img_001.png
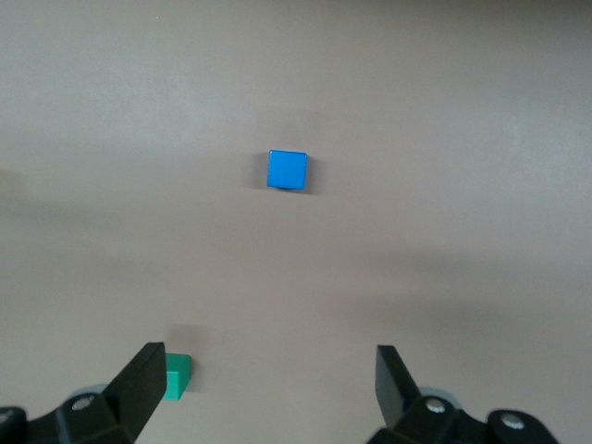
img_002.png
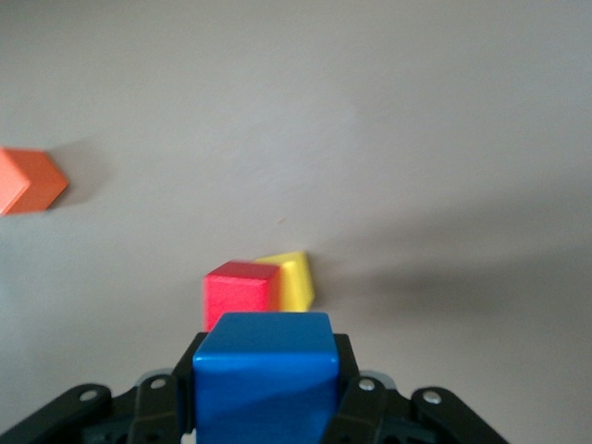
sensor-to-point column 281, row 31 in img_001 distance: 19.5 in
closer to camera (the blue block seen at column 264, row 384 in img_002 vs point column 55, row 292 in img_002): The blue block seen at column 264, row 384 in img_002
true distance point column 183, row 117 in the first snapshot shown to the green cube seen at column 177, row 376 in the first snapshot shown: 15.2 in
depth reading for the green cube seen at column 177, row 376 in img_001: 21.0 in
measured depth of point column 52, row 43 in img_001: 20.0 in
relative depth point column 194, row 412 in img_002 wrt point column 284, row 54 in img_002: -8.0 in
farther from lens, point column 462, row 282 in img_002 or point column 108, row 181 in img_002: Point column 108, row 181 in img_002
